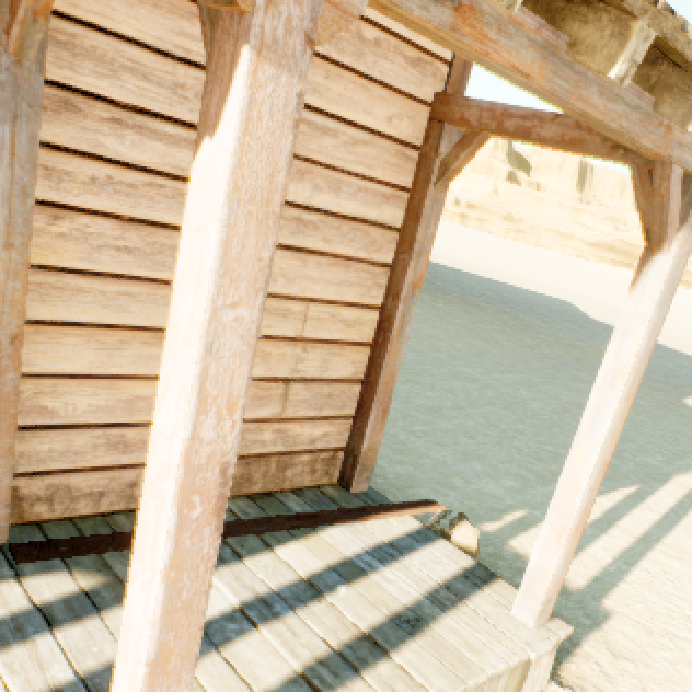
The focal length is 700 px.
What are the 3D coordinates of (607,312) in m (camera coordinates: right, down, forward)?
(12.24, -1.56, 31.36)

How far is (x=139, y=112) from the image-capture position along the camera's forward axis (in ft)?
12.1

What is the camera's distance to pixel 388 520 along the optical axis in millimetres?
4868

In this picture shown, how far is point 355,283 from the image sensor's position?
4.79 m

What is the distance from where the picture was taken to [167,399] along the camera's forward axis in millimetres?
2055

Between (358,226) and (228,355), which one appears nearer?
(228,355)

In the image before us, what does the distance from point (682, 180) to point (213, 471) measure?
2.67m

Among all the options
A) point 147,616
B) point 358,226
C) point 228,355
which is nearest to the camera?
point 228,355

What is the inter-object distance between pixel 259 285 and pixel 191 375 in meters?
0.30

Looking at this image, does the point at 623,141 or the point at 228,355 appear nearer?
the point at 228,355

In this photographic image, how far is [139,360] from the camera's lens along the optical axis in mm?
4071

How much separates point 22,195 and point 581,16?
238 cm

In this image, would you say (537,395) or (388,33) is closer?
(388,33)

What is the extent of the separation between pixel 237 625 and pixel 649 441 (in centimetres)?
880

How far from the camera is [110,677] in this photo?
2.96m

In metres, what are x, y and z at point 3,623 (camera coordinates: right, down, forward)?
(-1.43, 1.20, 3.19)

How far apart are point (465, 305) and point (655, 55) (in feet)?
58.0

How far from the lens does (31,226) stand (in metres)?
3.41

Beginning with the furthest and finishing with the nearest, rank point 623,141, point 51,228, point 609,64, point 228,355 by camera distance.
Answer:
point 51,228 > point 623,141 > point 609,64 > point 228,355

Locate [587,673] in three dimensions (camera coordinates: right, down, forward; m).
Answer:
(1.59, 2.16, 4.21)

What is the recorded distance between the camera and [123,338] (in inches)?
157

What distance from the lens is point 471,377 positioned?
38.3ft

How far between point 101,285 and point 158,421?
1928 mm
